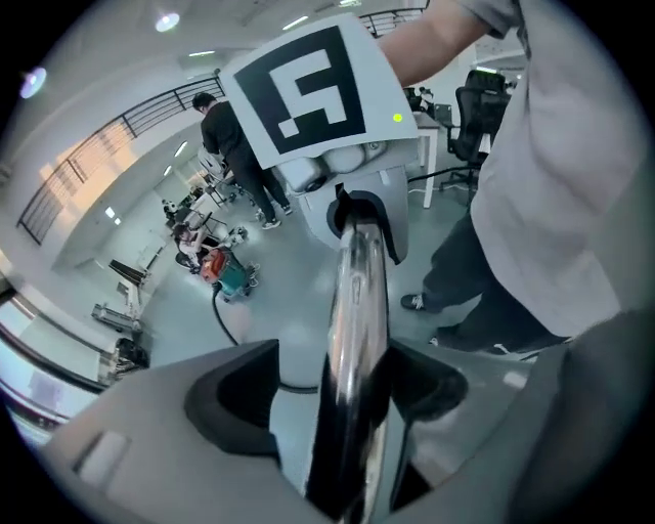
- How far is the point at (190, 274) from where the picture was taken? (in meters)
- The point at (190, 274) sits about 2.026 meters away.
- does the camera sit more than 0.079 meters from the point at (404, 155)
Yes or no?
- yes
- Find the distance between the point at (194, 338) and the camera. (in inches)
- I'd estimate 48.9 inches.
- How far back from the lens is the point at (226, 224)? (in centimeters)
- 258.4 centimeters.
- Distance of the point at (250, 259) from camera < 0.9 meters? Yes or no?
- no
